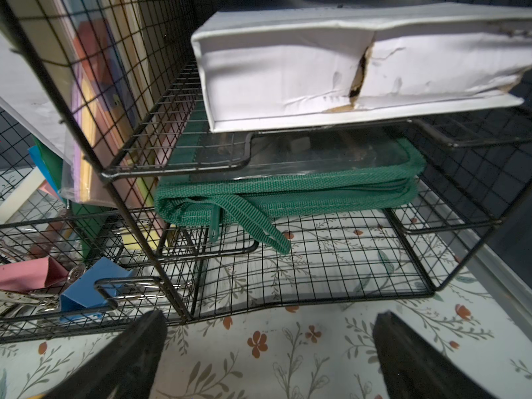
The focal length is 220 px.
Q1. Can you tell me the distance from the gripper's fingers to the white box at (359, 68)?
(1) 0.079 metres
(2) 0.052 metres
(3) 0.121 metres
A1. 3

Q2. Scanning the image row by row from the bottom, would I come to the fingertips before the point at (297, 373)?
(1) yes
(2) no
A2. 2

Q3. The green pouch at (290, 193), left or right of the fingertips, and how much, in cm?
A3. 1.1 centimetres right

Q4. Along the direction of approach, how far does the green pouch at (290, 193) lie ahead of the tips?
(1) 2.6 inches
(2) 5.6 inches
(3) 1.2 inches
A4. 1

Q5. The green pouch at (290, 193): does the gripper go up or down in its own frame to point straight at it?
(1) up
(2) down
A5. 1

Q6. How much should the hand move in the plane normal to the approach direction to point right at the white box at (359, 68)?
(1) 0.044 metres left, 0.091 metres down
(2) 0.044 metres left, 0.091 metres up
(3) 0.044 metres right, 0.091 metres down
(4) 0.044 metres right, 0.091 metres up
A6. 4

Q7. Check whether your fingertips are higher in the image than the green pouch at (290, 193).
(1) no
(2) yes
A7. 1

